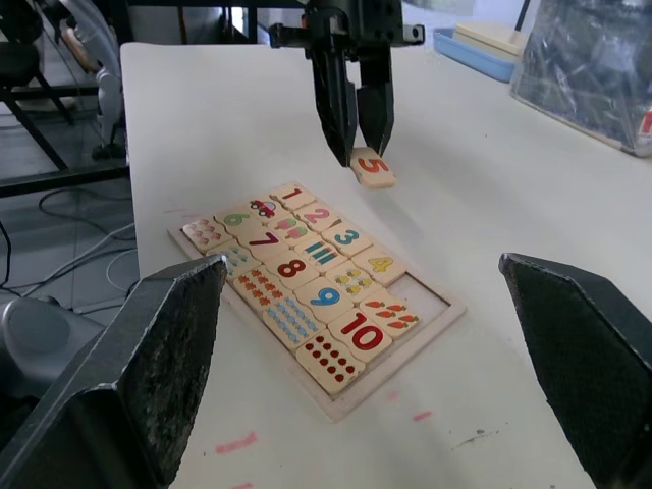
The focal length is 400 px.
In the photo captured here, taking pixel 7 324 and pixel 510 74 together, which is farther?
pixel 510 74

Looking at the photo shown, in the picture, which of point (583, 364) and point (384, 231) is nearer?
point (583, 364)

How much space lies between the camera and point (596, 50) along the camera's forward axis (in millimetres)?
496

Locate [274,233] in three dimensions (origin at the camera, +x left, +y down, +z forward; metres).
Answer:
(0.041, -0.007, 0.319)

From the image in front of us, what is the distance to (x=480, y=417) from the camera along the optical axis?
21.8cm

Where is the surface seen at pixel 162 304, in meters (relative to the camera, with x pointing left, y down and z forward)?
(0.028, 0.011, 0.068)

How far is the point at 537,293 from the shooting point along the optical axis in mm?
85

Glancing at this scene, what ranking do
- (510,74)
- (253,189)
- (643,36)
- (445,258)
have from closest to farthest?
(445,258) < (253,189) < (643,36) < (510,74)

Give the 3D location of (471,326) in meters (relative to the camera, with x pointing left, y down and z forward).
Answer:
(-0.099, 0.056, 0.267)

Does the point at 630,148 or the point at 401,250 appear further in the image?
the point at 630,148

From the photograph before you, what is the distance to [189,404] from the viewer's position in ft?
0.252

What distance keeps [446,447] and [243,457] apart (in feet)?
0.340

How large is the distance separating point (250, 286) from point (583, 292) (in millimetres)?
227

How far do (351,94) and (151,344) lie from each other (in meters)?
0.233

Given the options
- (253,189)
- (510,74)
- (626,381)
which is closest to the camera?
(626,381)

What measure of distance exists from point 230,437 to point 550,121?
1.907 ft

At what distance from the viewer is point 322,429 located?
8.14 inches

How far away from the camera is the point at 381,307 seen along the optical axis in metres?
0.269

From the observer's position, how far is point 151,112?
484 mm

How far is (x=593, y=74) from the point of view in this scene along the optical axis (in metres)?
0.505

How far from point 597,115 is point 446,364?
0.456 metres

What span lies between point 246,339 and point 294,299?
0.043m

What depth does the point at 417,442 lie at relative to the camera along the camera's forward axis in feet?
0.673
